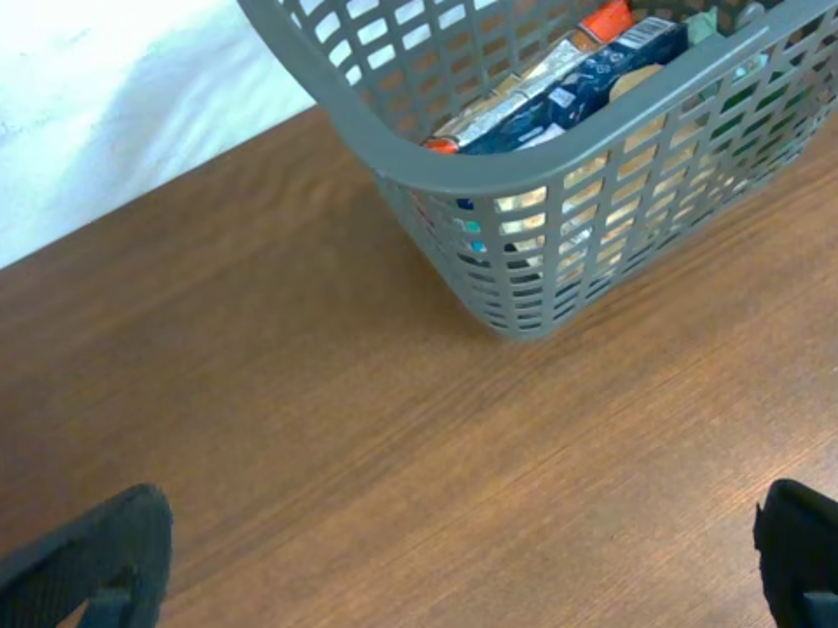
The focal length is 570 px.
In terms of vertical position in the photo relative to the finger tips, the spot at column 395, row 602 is further down.
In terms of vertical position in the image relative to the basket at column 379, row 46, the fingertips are further down.
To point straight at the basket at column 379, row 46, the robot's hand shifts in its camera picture up.
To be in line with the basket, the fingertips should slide 8.3 cm to the left.
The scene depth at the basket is 45.1 cm.
